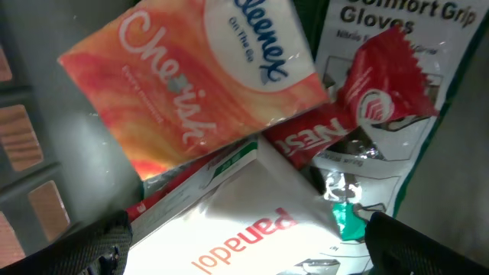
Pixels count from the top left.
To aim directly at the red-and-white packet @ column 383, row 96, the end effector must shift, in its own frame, up.
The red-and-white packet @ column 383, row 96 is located 2.9 in from the end effector's fingertips.
